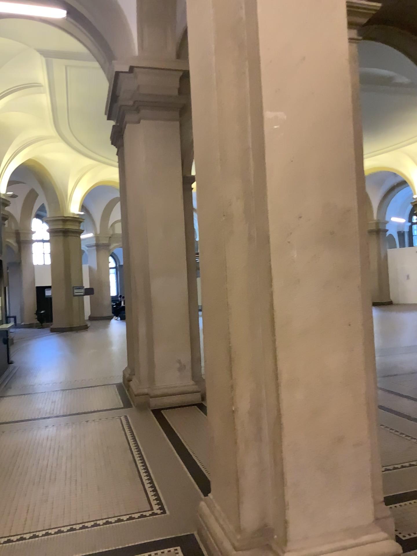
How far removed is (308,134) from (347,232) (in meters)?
0.56

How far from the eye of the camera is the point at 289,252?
7.86 ft

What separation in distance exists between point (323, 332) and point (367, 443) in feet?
2.17

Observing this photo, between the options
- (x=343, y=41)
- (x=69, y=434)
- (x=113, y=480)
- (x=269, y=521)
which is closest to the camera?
(x=269, y=521)

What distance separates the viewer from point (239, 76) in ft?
8.30

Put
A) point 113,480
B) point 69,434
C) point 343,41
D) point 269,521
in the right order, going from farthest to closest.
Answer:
1. point 69,434
2. point 113,480
3. point 343,41
4. point 269,521

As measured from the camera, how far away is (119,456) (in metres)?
4.38

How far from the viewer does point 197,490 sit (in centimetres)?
370

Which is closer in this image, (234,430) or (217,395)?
(234,430)

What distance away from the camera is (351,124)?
2.59 meters

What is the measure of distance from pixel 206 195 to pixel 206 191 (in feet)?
0.08

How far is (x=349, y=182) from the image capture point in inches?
99.1

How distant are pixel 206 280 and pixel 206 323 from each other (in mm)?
278

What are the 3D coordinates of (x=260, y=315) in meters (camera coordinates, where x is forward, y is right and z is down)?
(2.45, 0.28, 0.23)

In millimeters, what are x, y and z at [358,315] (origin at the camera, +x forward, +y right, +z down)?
(2498, 819, 233)

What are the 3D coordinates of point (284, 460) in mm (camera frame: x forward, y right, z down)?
(2350, 393, 963)

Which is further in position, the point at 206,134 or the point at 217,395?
the point at 217,395

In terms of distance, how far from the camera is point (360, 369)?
250 centimetres

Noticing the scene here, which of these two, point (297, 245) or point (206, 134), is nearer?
point (297, 245)

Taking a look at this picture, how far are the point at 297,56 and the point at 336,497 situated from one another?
2346 millimetres

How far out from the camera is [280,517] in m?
2.34

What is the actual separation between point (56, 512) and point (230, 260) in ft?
7.60

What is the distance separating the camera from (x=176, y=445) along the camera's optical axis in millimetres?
4641
